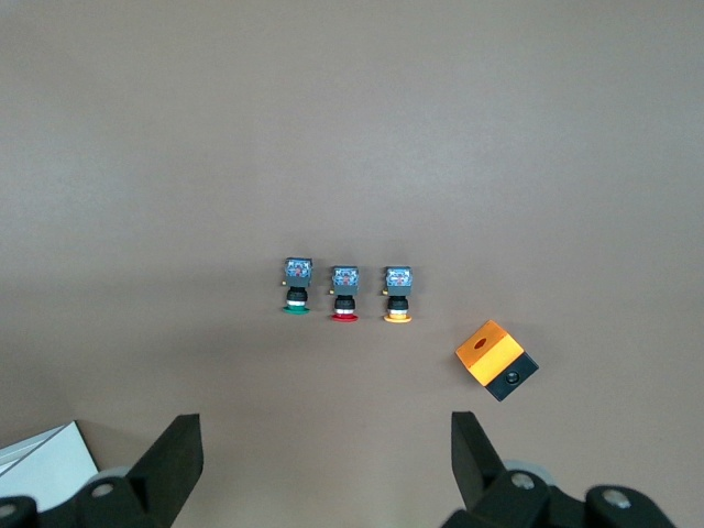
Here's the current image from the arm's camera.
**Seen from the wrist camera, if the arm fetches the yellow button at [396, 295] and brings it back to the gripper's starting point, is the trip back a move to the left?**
Yes

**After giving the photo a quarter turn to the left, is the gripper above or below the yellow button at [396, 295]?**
Below

